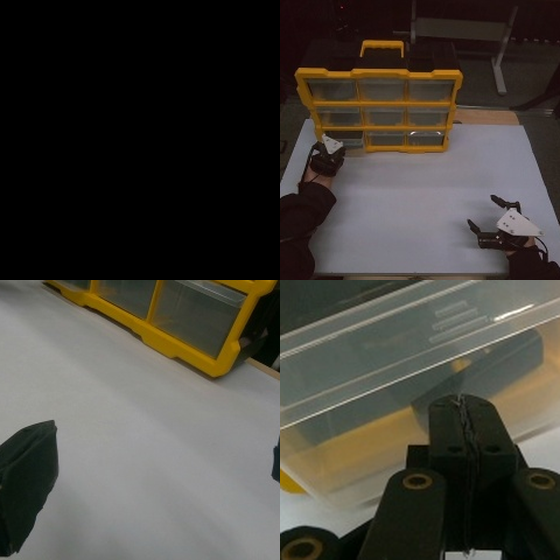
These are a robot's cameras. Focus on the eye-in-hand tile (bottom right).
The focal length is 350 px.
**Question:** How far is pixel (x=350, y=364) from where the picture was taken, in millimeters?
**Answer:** 74 mm.

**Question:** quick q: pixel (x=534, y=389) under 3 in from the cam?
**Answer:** No.

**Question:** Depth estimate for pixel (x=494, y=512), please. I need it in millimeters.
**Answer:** 82 mm.

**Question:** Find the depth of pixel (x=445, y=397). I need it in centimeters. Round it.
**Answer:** 11 cm.

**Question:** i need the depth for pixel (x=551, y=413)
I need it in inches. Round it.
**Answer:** 6 in.

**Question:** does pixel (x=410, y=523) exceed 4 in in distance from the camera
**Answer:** No.

